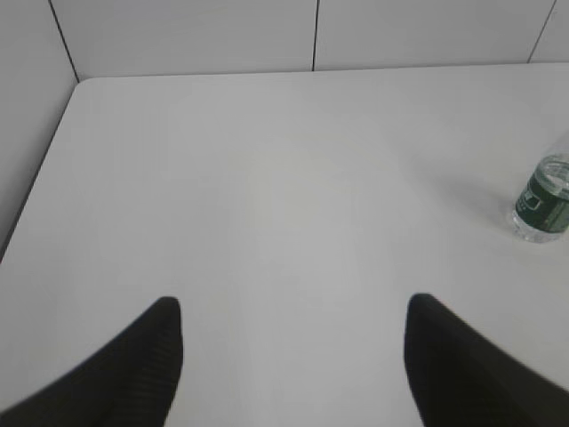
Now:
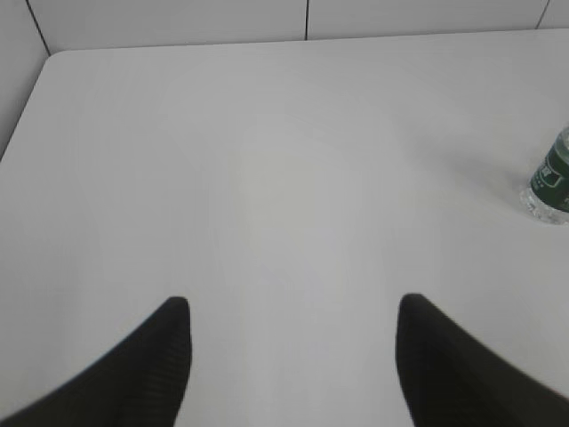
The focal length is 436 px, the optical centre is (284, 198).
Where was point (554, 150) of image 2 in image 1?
[534, 177]
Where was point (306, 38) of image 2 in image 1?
[313, 69]
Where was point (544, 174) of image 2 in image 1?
[526, 198]
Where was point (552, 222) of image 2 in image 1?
[535, 241]
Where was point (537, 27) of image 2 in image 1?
[529, 61]
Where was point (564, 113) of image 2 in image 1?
[551, 142]
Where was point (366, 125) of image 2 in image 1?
[367, 151]
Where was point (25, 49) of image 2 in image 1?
[57, 77]
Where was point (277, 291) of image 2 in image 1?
[284, 299]
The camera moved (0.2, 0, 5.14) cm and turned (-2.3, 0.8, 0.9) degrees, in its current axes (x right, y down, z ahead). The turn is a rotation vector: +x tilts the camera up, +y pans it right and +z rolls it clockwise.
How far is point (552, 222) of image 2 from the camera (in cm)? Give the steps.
Same point in image 1: (535, 241)
Lens distortion: small
With the camera's turn undone = (535, 241) rotated by (2.3, -0.8, -0.9) degrees = (527, 219)
Parallax in x = 527 - 552 = -25 px
Pixels from centre = 527 - 284 = 243 px
Depth = (focal length * move right - pixels from centre * move ahead) / parallax = (436 * 0.2 - 243 * 5.14) / (-25) = (87.2 - 1249.02) / (-25) = -1161.82 / (-25) = 46.5 cm
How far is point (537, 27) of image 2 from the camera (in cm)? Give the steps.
Same point in image 1: (529, 61)
Lens distortion: small
With the camera's turn undone = (529, 61) rotated by (2.3, -0.8, -0.9) degrees = (522, 39)
Parallax in x = 522 - 537 = -15 px
Pixels from centre = 522 - 284 = 238 px
Depth = (focal length * move right - pixels from centre * move ahead) / parallax = (436 * 0.2 - 238 * 5.14) / (-15) = (87.2 - 1223.32) / (-15) = -1136.12 / (-15) = 75.7 cm
